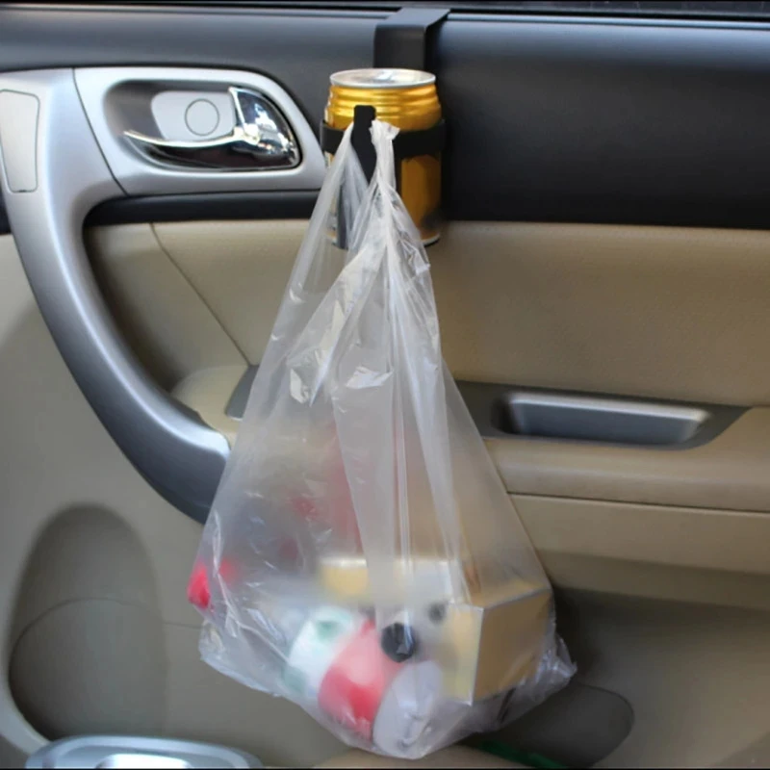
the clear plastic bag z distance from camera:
0.859 meters.
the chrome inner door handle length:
0.101 meters.
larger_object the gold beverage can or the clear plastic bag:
The clear plastic bag.
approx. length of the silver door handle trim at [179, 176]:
0.163 meters.
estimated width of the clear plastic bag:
0.187 meters.
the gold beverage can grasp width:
0.067 meters.
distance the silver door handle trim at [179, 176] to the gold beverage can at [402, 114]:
0.175 meters.
